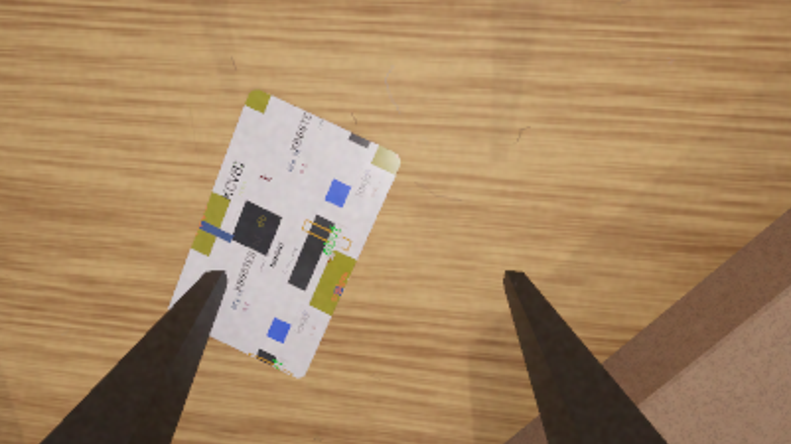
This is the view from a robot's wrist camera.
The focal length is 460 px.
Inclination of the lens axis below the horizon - 78 degrees
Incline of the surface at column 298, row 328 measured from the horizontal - 0 degrees
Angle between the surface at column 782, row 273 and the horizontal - 90 degrees
